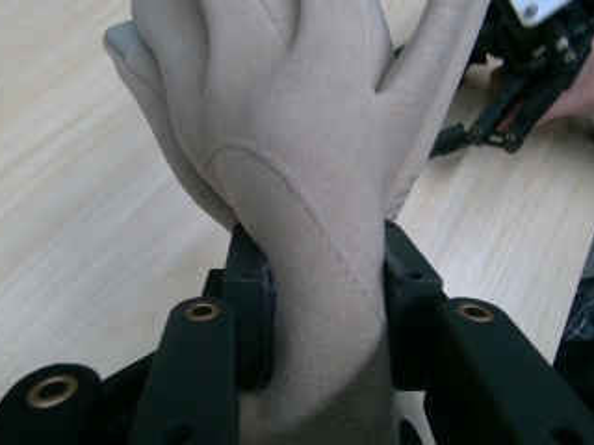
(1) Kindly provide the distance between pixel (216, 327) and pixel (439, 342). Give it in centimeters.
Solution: 3.9 cm
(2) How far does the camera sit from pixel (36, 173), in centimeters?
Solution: 25.4 cm
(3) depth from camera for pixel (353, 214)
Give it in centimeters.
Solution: 8.6 cm
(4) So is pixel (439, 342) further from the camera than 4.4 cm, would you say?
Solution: yes
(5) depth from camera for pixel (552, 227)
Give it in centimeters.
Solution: 33.3 cm
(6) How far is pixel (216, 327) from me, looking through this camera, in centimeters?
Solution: 6.7 cm
